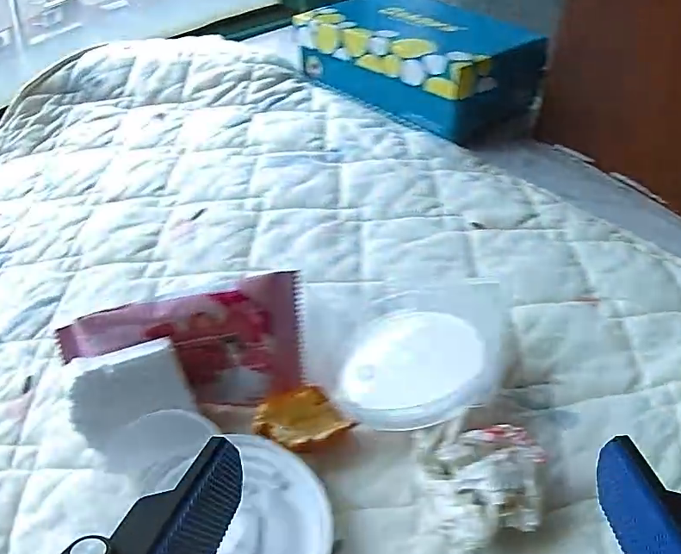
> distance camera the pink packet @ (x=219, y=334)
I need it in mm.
260 mm
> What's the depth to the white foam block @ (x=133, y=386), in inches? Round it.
9 in
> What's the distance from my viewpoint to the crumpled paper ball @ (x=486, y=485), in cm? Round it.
20 cm
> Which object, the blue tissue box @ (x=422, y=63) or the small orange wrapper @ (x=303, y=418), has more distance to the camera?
The blue tissue box
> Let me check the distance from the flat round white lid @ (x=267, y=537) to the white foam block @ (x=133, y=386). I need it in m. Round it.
0.10 m
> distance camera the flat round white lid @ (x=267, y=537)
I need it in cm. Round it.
23 cm
